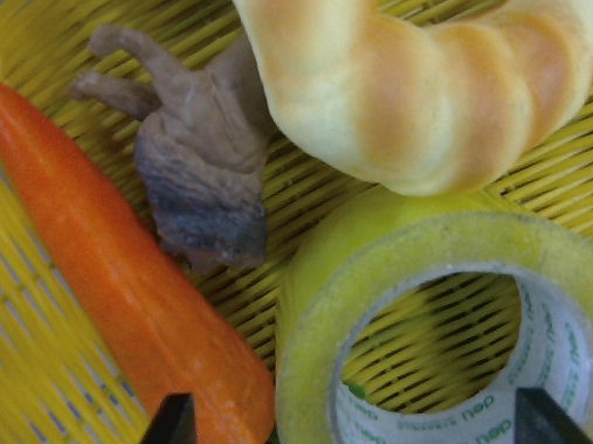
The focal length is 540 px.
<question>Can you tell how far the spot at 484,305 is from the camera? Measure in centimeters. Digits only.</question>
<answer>20.8</answer>
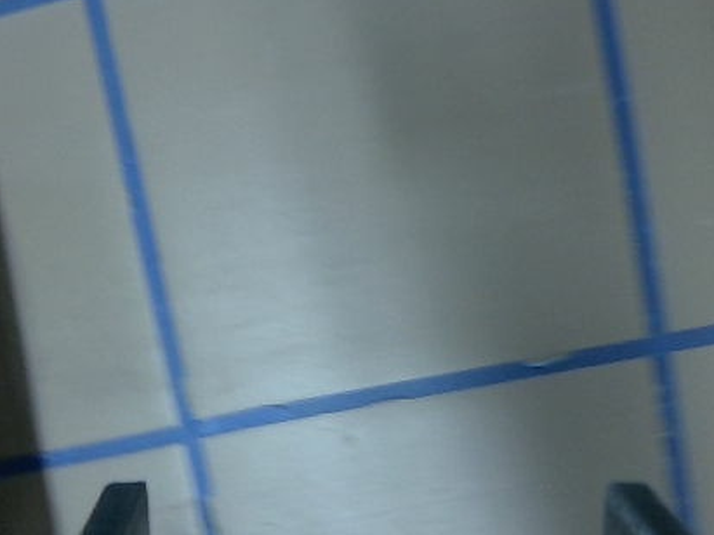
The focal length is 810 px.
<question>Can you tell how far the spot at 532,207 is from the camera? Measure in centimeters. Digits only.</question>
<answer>39.8</answer>
